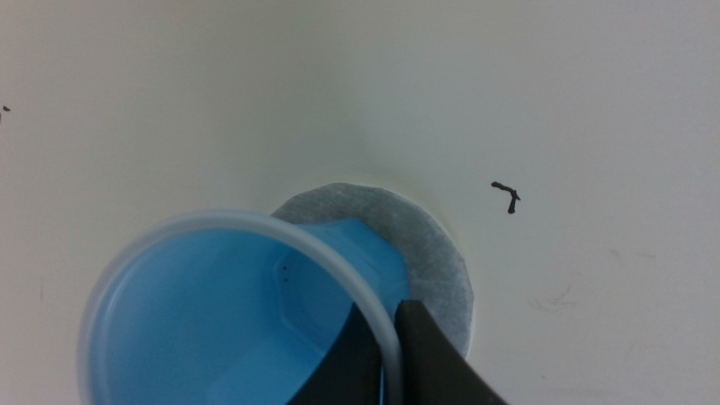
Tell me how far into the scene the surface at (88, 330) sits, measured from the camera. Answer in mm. 221mm.
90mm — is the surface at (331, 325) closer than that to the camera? No.
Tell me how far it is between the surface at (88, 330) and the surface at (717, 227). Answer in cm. 24cm.
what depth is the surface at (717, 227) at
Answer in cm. 16cm.
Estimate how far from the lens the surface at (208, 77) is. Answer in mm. 209mm.
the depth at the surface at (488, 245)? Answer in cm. 18cm.
